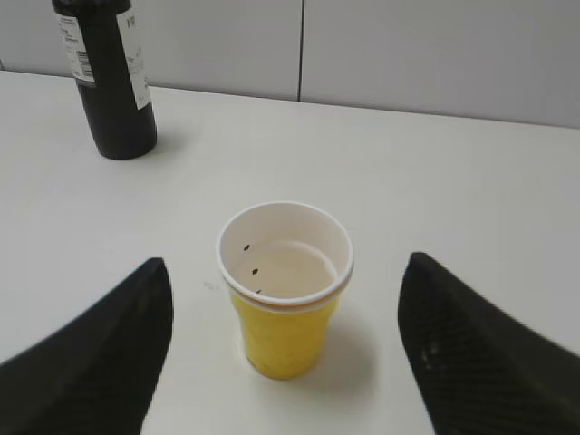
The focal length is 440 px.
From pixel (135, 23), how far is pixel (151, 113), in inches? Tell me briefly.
The 3D distance between pixel (135, 23) and pixel (151, 113) comes to 3.2 inches.
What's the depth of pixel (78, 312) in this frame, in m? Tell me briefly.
The distance between the lens and pixel (78, 312) is 0.288 metres.
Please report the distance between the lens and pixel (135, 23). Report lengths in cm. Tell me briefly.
Pixel (135, 23) is at a depth of 36.9 centimetres.
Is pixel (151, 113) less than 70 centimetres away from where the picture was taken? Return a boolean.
True
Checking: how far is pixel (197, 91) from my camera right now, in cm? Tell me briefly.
The camera is separated from pixel (197, 91) by 52.8 centimetres.
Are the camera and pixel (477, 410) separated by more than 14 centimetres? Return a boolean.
False
